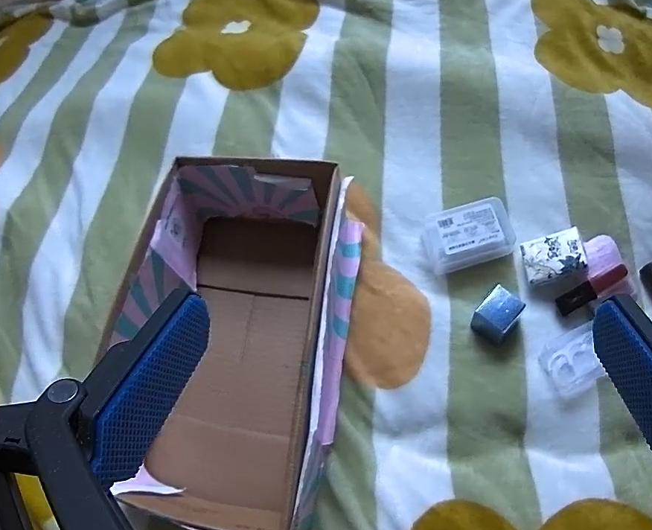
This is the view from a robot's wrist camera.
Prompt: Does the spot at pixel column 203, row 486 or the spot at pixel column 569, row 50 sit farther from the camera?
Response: The spot at pixel column 569, row 50.

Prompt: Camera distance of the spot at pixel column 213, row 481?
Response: About 37.3 centimeters.

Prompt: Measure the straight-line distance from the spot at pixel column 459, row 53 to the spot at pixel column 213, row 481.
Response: About 58.6 centimeters.

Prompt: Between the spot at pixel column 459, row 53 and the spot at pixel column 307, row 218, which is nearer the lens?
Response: The spot at pixel column 307, row 218.

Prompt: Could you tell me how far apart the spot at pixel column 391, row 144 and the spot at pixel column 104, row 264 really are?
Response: About 37.3 centimeters.

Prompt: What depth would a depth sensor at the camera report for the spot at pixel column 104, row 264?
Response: About 49.4 centimeters.

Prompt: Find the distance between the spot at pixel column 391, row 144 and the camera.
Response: About 53.2 centimeters.

